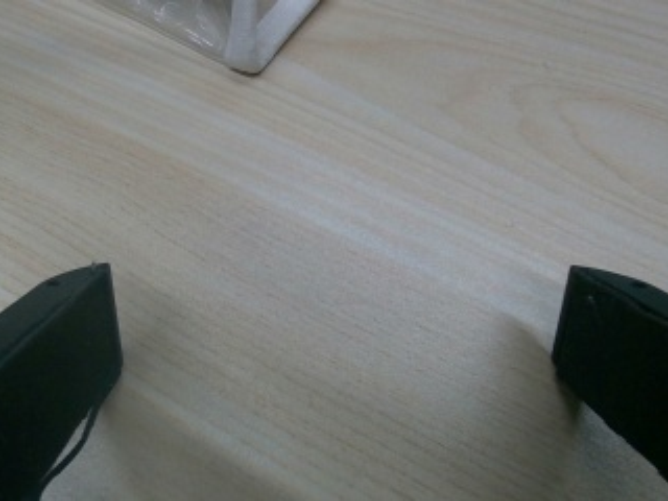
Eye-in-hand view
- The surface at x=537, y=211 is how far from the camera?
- 11.9 cm
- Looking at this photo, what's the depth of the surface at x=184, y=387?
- 9.1 cm
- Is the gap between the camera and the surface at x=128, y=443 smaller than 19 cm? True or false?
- True
